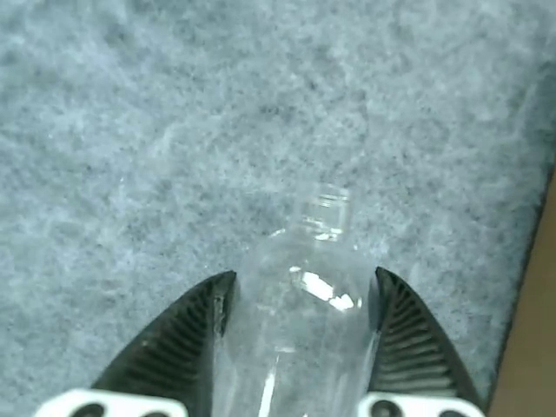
Range to the surface at (324, 197) in metres?
Answer: 0.125
Checking: how far is the surface at (251, 63) from my camera right now in metres?
Answer: 0.120
What's nearer the camera in this picture, the surface at (429, 84) or the surface at (452, 400)?
Answer: surface at (452, 400)
